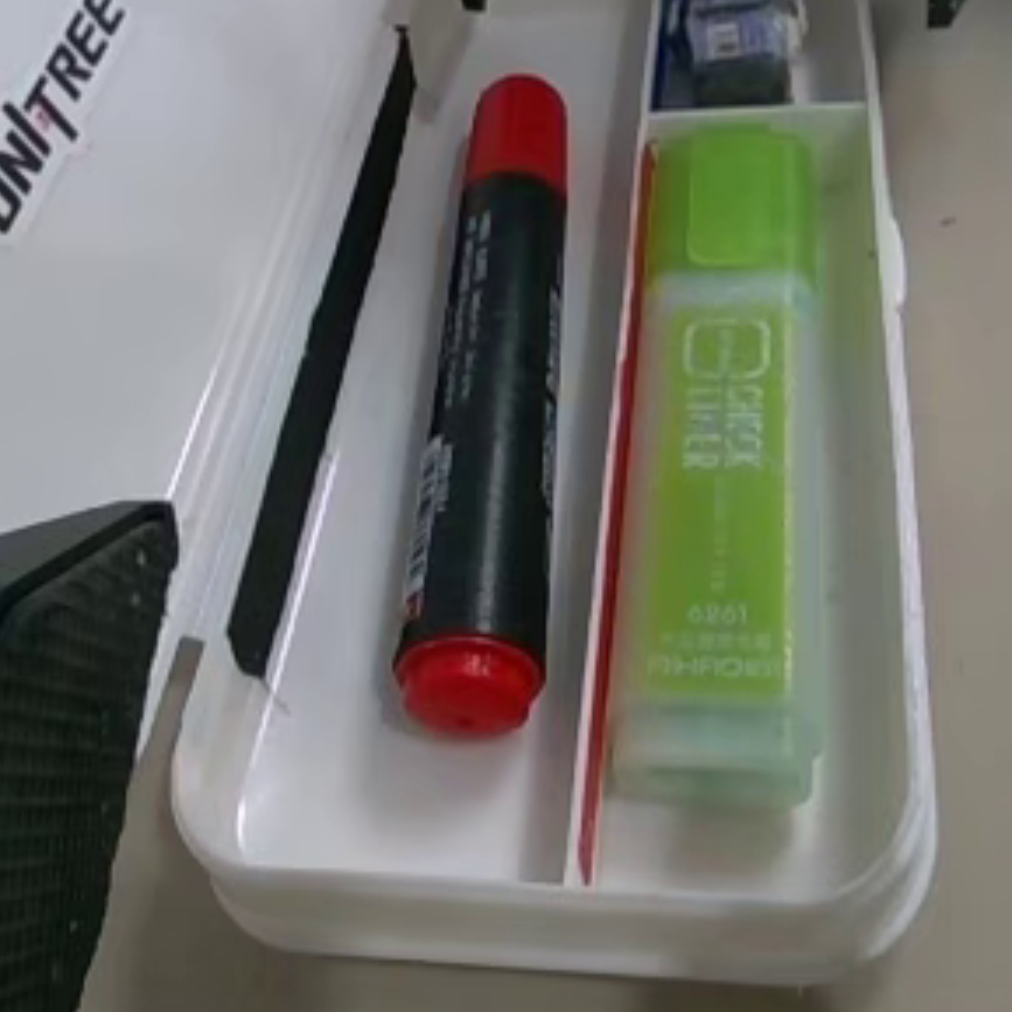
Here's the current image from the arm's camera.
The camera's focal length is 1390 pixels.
Exceeds 0.7 cm in width: the red marker near (477,400)? Yes or no?
=> Yes.
how far away is the red marker near (477,400) from the camera in this shot
=> 19.3 cm.
Estimate depth: the green marker near (716,453).
=> 18.3 cm.
